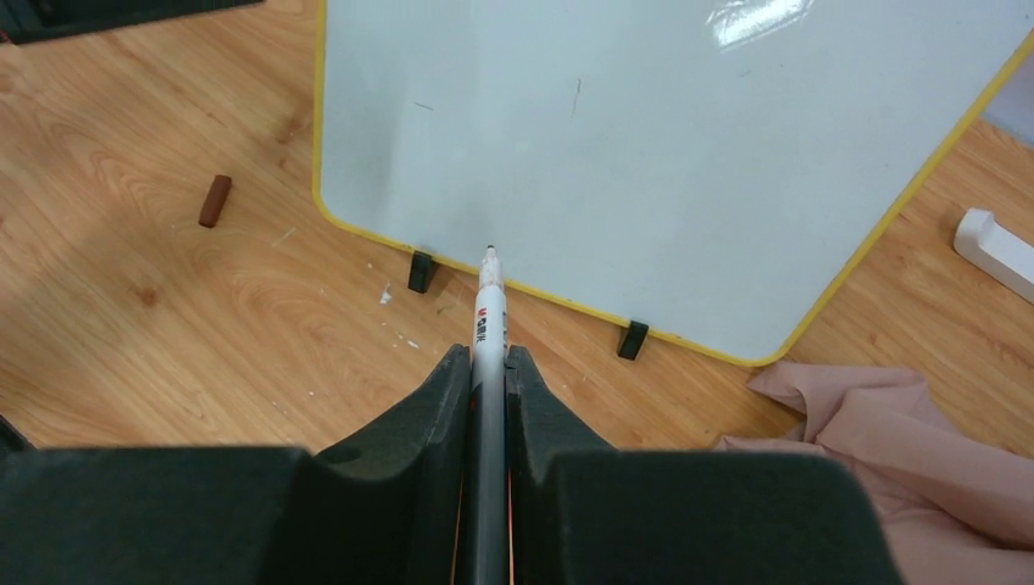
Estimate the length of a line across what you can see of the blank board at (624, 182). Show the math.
Real size: about 36.4 cm
Edges: (315, 182), (917, 182)
Size in the image = 917 - 315 = 602 px
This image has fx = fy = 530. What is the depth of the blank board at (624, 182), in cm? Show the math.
Distance from the camera = focal length * real size / size in the image = 530 * 36.4 / 602 = 32.0 cm
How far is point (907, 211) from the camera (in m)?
0.45
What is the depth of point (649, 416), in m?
0.38
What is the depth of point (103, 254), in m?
0.39
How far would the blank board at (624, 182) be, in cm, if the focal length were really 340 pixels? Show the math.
Distance from the camera = focal length * real size / size in the image = 340 * 36.4 / 602 = 20.6 cm
